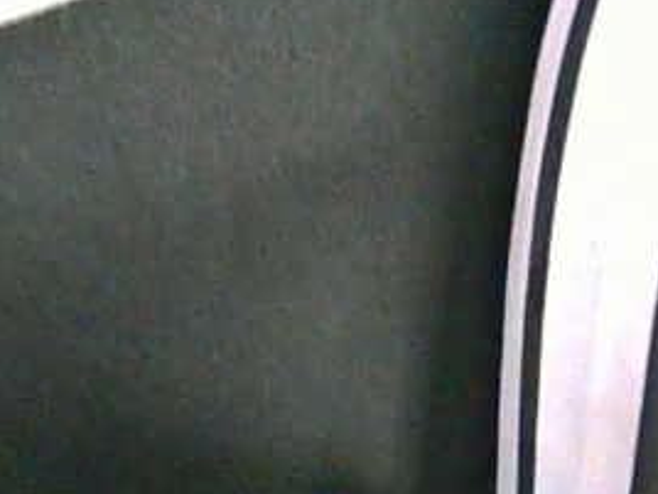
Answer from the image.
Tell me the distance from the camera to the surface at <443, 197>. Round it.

It's about 0.10 m away.

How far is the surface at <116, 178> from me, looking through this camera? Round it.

Its depth is about 0.09 m.

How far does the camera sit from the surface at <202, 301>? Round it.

Maybe 0.09 m.

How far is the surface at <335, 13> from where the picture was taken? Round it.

Roughly 0.10 m.

